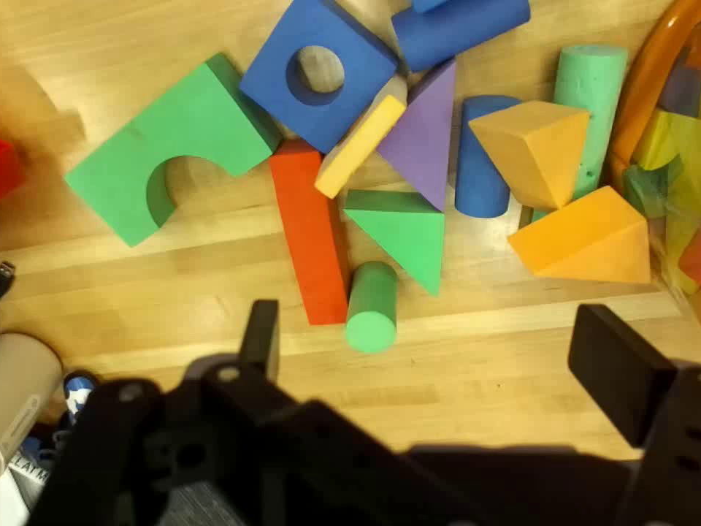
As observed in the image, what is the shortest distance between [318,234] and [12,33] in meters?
0.27

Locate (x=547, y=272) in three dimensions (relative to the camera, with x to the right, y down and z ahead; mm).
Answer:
(113, 6, 314)

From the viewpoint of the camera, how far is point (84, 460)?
0.280ft

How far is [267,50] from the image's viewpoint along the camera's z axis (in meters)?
0.34

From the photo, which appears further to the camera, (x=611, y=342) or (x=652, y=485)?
(x=611, y=342)

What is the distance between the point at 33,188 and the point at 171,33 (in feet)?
0.63

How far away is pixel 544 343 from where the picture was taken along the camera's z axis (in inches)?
18.90

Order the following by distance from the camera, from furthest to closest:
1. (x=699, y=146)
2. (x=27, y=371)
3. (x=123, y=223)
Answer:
1. (x=27, y=371)
2. (x=123, y=223)
3. (x=699, y=146)

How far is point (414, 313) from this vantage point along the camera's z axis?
0.48 m

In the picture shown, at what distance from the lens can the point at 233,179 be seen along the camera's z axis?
0.43 meters

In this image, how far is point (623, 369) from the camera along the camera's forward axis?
13.5 cm

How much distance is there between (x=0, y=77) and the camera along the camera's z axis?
401 millimetres

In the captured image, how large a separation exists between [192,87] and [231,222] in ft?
0.42

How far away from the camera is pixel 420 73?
1.210 feet

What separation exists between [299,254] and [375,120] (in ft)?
0.45

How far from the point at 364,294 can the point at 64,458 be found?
1.109 feet

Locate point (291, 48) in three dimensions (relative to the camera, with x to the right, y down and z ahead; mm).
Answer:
(-37, -135, 336)

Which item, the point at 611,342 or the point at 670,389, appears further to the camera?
the point at 611,342

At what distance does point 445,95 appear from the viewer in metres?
0.34

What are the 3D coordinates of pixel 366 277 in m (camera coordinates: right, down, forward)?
(0.013, 0.012, 0.437)

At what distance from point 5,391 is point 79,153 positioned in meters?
0.24

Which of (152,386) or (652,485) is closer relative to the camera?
(652,485)

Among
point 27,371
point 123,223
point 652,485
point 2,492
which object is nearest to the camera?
point 652,485
